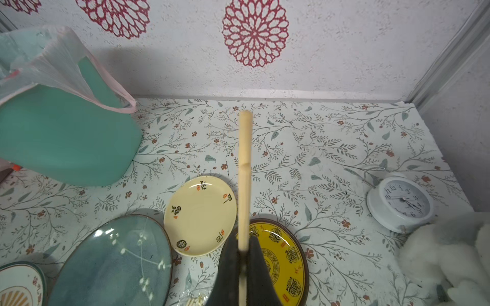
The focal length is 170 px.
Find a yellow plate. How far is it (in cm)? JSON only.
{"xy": [199, 217], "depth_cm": 36.5}
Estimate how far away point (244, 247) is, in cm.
8.2
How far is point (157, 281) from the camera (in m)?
0.298
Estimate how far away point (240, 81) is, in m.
0.568
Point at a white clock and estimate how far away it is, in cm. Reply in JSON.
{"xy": [400, 205], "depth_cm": 30.4}
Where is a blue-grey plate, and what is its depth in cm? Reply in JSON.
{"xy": [116, 271], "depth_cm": 31.9}
